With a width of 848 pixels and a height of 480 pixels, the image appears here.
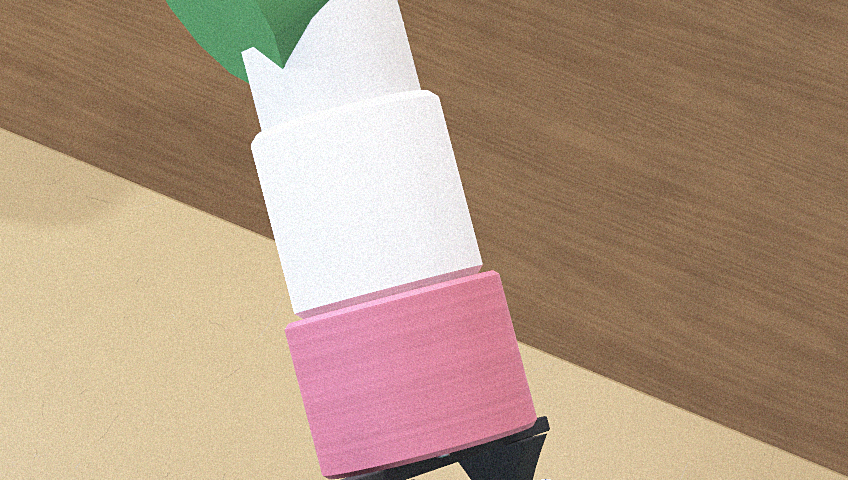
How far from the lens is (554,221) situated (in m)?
2.06

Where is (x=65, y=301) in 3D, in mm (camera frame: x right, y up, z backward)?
(-196, -34, -1322)

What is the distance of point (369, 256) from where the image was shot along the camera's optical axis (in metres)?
0.87

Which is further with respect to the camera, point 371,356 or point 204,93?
point 204,93

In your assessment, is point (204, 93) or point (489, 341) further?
point (204, 93)

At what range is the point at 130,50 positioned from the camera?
2.12 meters

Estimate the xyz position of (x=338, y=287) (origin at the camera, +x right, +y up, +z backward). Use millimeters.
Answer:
(-31, -17, -876)

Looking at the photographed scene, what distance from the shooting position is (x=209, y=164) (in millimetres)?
2072

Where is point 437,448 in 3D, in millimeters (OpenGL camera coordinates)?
(5, -74, -865)

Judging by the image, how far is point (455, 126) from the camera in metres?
2.10

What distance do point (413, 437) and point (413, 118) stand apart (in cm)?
11.6

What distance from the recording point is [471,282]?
0.88 metres

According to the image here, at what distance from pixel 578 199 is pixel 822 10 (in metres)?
0.30

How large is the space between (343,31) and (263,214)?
1.18m

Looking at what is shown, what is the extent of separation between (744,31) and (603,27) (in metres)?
0.13

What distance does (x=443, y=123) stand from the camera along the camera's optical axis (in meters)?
0.90

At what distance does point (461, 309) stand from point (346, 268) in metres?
0.04

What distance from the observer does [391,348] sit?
0.87m

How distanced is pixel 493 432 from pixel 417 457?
0.03 m

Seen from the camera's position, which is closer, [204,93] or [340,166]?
[340,166]

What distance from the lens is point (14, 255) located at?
4.377 ft
